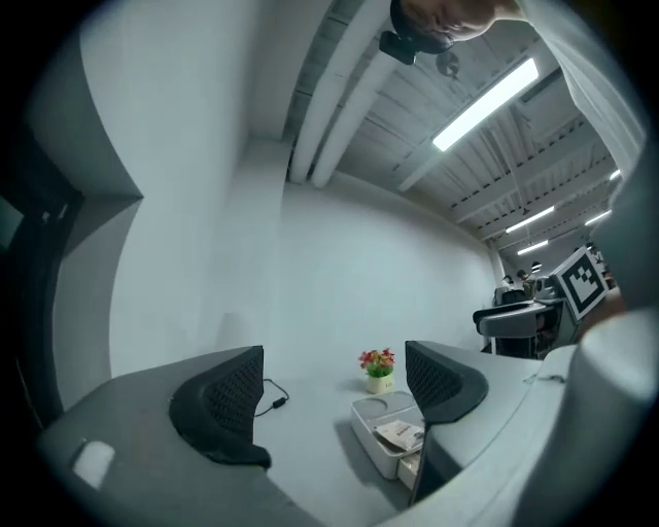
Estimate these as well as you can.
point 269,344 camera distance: 767 mm
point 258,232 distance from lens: 950 mm
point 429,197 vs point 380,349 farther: point 429,197
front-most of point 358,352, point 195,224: point 195,224
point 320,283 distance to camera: 1236 mm
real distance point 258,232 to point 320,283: 605 mm
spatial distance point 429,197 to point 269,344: 3074 mm
